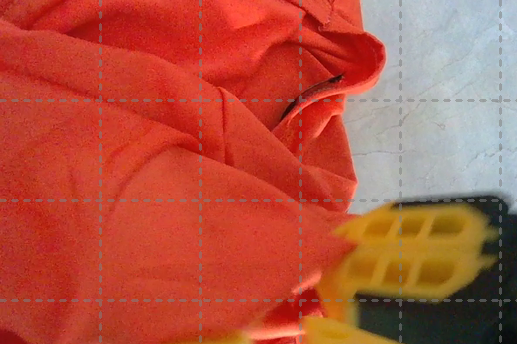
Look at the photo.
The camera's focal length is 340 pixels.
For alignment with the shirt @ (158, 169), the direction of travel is left.
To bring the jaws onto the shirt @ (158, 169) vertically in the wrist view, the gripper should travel 3.2 centimeters up.
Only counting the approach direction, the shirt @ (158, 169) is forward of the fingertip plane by 4.3 centimeters.
